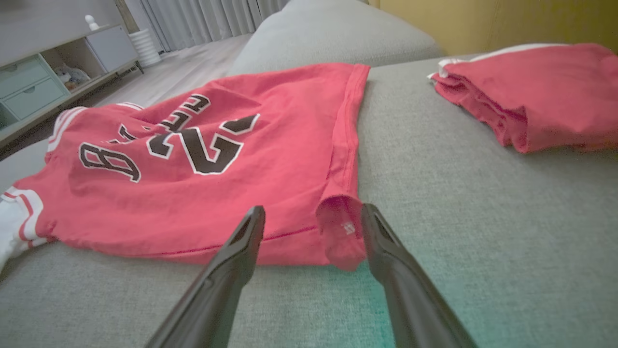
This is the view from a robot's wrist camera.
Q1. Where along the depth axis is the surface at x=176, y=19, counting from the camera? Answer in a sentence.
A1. The distance from the camera to the surface at x=176, y=19 is 305.8 centimeters.

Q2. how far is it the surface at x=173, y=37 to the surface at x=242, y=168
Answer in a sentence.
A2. The actual distance between the surface at x=173, y=37 and the surface at x=242, y=168 is close to 411.4 centimeters.

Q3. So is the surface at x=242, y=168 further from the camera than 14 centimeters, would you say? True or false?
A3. True.

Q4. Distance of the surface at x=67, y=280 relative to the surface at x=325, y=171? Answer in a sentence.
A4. The actual distance between the surface at x=325, y=171 and the surface at x=67, y=280 is close to 20.9 centimeters.

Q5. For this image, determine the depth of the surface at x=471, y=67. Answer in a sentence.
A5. Looking through the camera, the surface at x=471, y=67 is about 22.1 centimeters away.

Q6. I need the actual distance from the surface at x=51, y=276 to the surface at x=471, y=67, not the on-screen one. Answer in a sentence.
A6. The estimated distance from the surface at x=471, y=67 to the surface at x=51, y=276 is 40.2 centimeters.

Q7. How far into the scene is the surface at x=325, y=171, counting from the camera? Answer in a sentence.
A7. The surface at x=325, y=171 lies at roughly 17.7 centimeters from the camera.

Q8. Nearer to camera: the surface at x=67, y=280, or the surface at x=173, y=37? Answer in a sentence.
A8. Of the surface at x=67, y=280 and the surface at x=173, y=37, the camera is closer to the surface at x=67, y=280.

